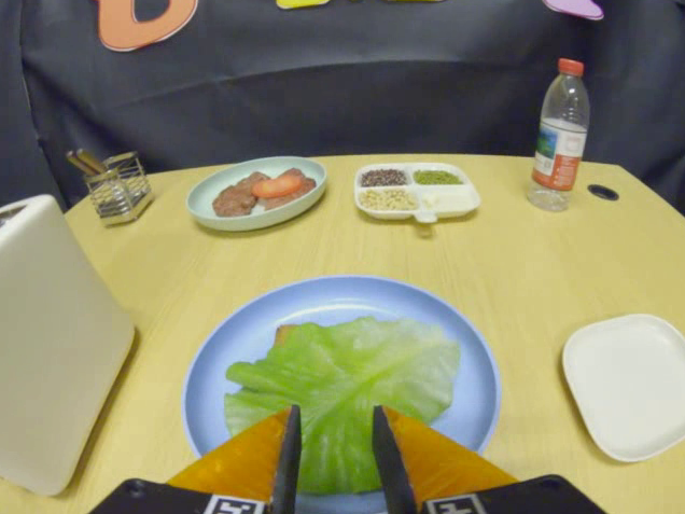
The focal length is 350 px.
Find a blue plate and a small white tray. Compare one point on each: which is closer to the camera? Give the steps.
Blue plate: pixel (323, 300), depth ≈ 29.2 cm
Small white tray: pixel (448, 200), depth ≈ 42.7 cm
Depths: 29.2 < 42.7
Answer: blue plate
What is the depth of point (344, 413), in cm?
18.3
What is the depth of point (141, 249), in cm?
41.2
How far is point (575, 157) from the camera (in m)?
0.358
